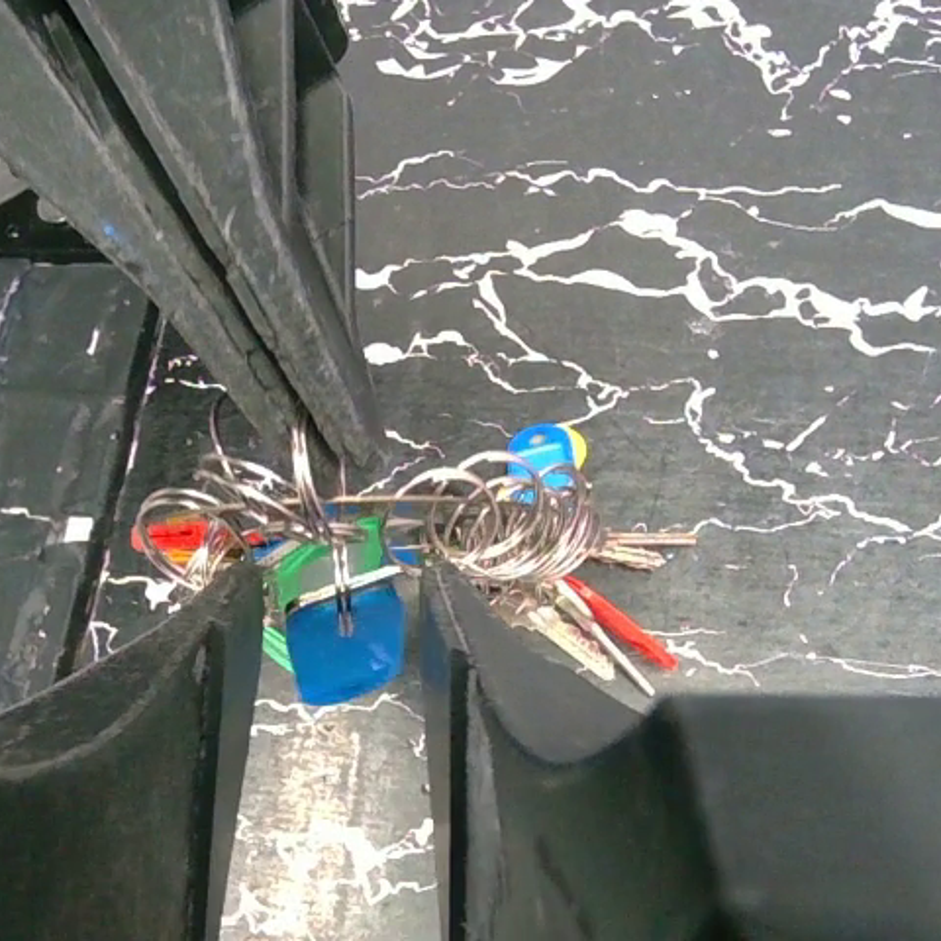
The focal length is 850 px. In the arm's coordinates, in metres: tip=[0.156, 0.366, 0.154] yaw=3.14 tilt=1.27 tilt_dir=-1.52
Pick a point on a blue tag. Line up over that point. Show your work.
Blue tag: pixel (342, 665)
Going straight down, the gripper lands at: (345, 590)
Error right in the image ≈ -0.002 m
Error up in the image ≈ -0.013 m
Image right, in the arm's axes = (cos(yaw), sin(yaw)) = (cos(3.14), sin(3.14)) = (-1.000, 0.002)
Image up, in the arm's axes = (-sin(yaw), cos(yaw)) = (-0.002, -1.000)
Move = error right × image right + error up × image up = -0.002 × (-1.000, 0.002) + (-0.013) × (-0.002, -1.000) = (0.002, 0.013) m
New position = tip + move = (0.156, 0.366) + (0.002, 0.013) = (0.158, 0.379) m
Length of the move = √(0.002² + 0.013²) = 0.013 m
Already lined up (within 0.02 m)? 0.013 < 0.02, so yes
